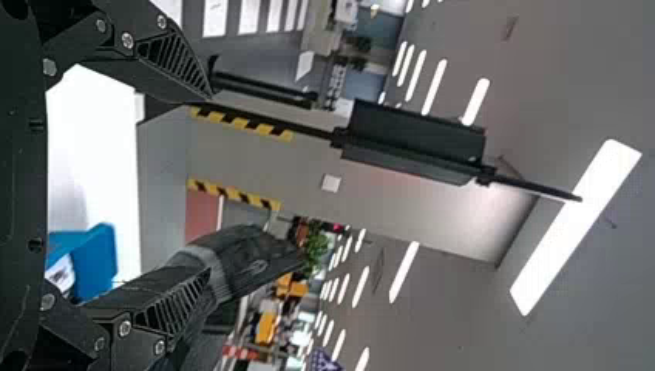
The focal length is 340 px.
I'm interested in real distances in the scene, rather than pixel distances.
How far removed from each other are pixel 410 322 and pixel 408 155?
3418 millimetres

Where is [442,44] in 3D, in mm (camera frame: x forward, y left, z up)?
(6224, -2139, 2612)

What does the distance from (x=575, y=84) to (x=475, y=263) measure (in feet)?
5.458

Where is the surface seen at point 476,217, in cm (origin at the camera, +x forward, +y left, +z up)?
(252.7, -112.4, -25.6)

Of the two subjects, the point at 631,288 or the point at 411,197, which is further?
the point at 411,197

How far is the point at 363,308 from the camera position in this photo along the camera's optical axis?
23.635ft

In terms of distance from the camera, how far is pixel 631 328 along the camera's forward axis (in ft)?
5.017

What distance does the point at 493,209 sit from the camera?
2.489m

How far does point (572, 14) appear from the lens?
2.534 m

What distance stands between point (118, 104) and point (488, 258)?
2769mm

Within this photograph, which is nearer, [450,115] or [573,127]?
[573,127]

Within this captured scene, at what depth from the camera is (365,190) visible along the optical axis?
253.9 centimetres

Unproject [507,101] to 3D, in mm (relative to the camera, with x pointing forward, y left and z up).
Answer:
(3213, -1733, 796)

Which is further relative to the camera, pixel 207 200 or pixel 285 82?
pixel 285 82

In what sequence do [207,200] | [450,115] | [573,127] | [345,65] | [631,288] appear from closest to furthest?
[631,288]
[573,127]
[207,200]
[450,115]
[345,65]

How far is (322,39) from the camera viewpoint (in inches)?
249.90

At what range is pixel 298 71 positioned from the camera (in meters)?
6.429

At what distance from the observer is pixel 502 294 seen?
2545 millimetres

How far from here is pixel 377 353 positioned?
5.423 metres

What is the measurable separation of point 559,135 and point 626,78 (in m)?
0.522

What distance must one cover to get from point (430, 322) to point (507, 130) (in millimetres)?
2222

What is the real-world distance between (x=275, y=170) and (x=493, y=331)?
2075 mm

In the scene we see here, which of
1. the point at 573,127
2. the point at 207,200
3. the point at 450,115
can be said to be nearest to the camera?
the point at 573,127
